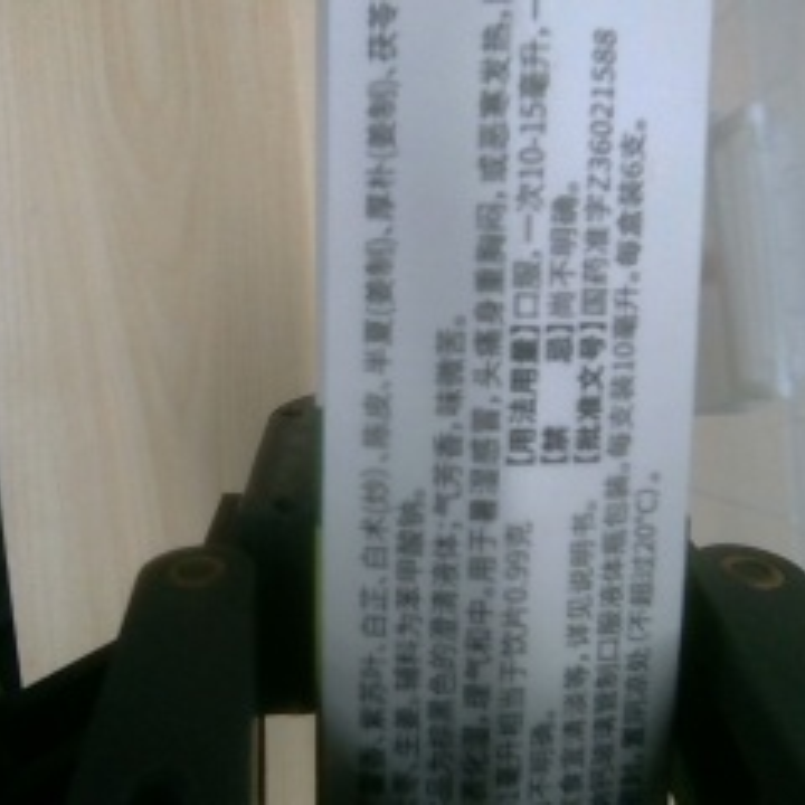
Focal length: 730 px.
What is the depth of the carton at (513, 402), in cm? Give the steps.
Actual span ≈ 3.3 cm
Endpoints: (324, 401), (693, 403)
Span in pixels = √((693 − 324)² + (403 − 401)²) = 369 px
Distance = focal length × actual span ÷ span in pixels = 730 × 3.3 ÷ 369 = 6.5 cm
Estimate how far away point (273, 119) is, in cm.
24.2
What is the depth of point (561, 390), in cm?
6.3
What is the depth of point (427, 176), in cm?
6.0
